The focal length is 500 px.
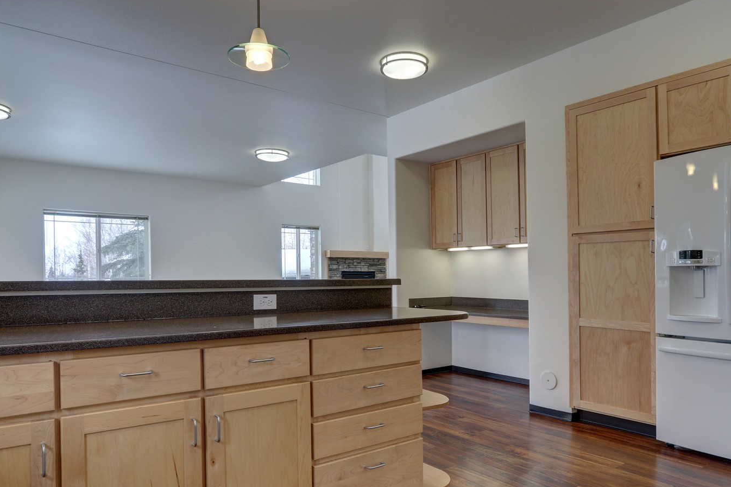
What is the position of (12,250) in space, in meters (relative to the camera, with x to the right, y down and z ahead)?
(-4.67, 0.11, 6.69)

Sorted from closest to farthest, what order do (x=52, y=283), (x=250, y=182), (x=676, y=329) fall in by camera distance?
(x=52, y=283) < (x=676, y=329) < (x=250, y=182)

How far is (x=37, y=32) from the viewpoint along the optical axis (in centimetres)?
357

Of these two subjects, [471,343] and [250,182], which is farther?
[250,182]

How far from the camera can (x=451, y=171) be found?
17.0ft

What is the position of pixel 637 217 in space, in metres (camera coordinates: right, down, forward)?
(1.73, -0.16, 3.14)

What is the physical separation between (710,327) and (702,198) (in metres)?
0.72

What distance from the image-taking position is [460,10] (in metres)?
3.21

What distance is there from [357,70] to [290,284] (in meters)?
2.43

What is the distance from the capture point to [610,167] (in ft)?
10.9

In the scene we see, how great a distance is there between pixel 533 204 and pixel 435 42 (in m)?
1.39

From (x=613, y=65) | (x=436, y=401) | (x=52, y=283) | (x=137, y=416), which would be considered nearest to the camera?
(x=137, y=416)

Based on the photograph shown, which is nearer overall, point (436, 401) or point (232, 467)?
point (232, 467)

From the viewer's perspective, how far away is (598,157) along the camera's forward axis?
11.1 feet

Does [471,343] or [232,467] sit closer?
[232,467]

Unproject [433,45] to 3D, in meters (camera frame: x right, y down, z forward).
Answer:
(0.50, -1.42, 3.69)

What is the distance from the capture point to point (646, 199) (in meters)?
3.10

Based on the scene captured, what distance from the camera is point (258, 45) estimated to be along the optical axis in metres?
2.41

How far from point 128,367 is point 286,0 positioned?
2.51m

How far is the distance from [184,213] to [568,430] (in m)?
6.43

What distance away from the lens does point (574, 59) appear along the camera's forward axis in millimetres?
3624

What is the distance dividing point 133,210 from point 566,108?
6.23m

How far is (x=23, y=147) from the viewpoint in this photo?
6.29m
